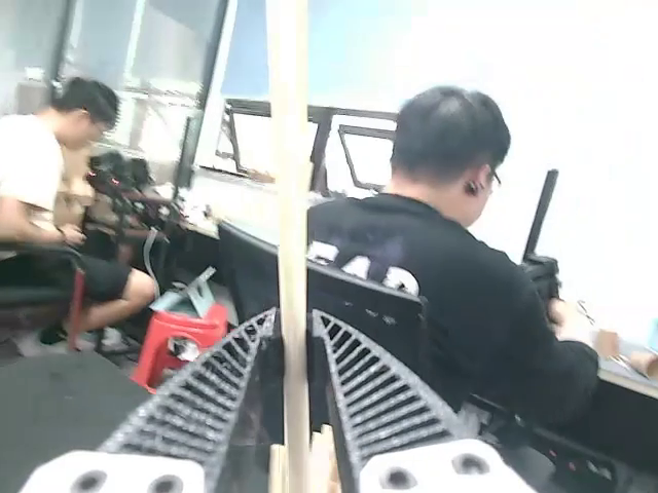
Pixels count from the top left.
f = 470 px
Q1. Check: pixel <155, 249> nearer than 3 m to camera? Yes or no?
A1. Yes

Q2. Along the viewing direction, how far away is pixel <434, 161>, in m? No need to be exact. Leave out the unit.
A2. 0.67

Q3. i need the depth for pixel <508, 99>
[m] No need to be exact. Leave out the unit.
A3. 1.70

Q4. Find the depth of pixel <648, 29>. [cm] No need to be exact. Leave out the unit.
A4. 147

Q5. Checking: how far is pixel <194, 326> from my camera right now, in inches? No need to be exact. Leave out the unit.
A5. 54

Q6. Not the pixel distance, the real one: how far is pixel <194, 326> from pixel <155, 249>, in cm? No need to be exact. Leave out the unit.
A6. 35

